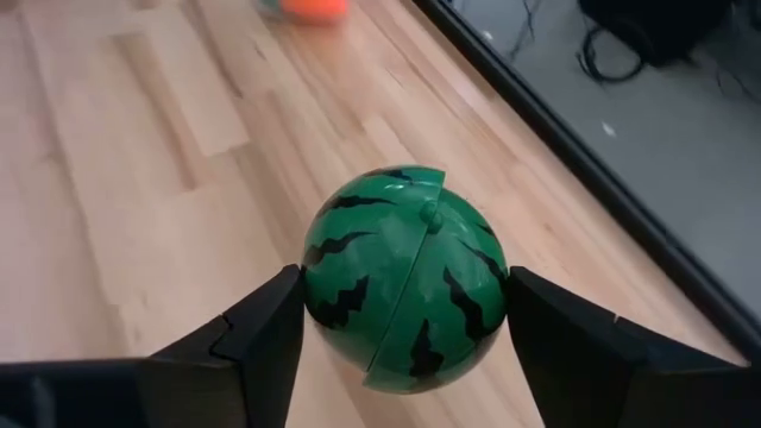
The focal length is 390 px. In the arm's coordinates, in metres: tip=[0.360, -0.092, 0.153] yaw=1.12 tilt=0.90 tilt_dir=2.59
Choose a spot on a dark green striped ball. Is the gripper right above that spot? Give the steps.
Dark green striped ball: pixel (404, 276)
Where the gripper would land: (415, 283)
Error right in the picture ≈ -0.007 m
Error up in the picture ≈ -0.006 m
Picture right, in the arm's axes = (cos(yaw), sin(yaw)) = (cos(1.12), sin(1.12)) = (0.436, 0.900)
Picture up, in the arm's axes = (-sin(yaw), cos(yaw)) = (-0.900, 0.436)
Move = error right * picture right + error up * picture up = -0.007 * (0.436, 0.900) + (-0.006) * (-0.900, 0.436) = (0.002, -0.009) m
Goal = tip + move = (0.360, -0.092) + (0.002, -0.009) = (0.362, -0.101) m
Distance to move = sqrt(0.002^2 + (-0.009)^2) = 0.009 m
Lined up (within 0.02 m)? 0.009 < 0.02, so yes
